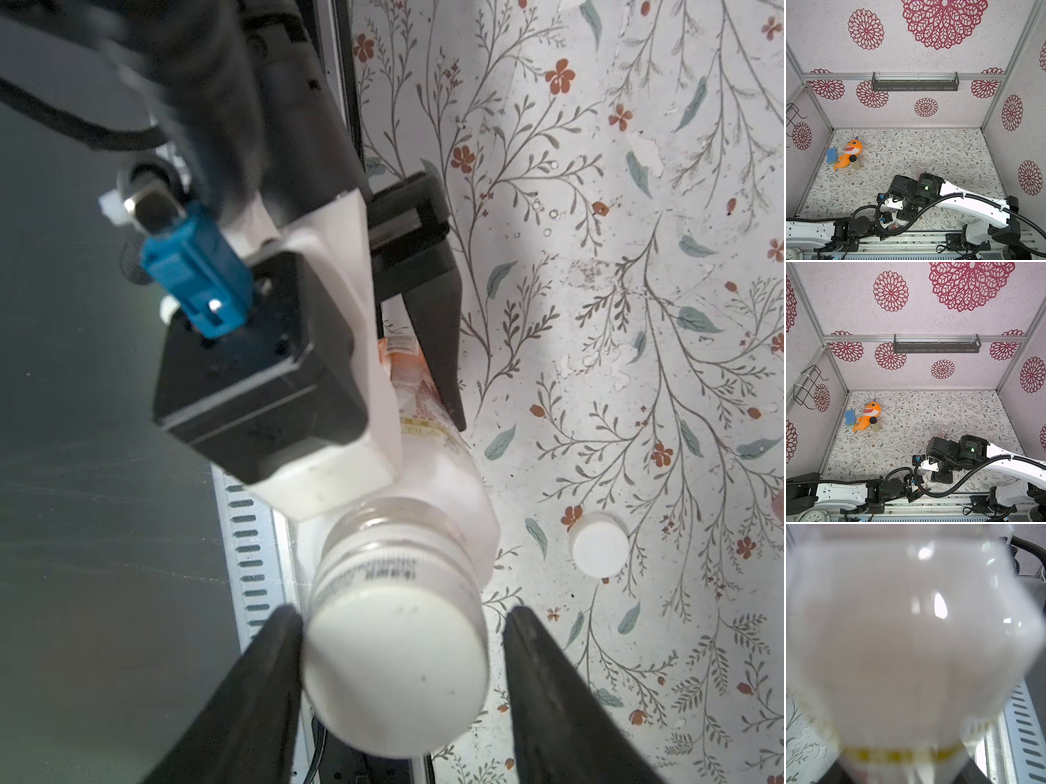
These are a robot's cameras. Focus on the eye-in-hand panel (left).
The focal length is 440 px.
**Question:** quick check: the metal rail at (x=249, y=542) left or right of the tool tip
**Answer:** The lateral correction needed for the metal rail at (x=249, y=542) is to the left.

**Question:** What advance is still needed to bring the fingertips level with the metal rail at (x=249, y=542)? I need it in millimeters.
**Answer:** Only counting the approach direction, the metal rail at (x=249, y=542) is forward of the fingertip plane by 181 mm.

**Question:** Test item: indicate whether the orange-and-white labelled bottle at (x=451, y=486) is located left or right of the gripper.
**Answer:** Relative to my fingers, the orange-and-white labelled bottle at (x=451, y=486) is on my right.

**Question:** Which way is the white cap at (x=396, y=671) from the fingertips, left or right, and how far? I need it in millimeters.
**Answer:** The left-right offset of the white cap at (x=396, y=671) with respect to the end effector is 2 mm left.

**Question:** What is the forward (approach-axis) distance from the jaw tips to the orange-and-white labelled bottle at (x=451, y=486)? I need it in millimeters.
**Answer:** Along the tool axis, the orange-and-white labelled bottle at (x=451, y=486) sits beyond the tool tip by 29 mm.

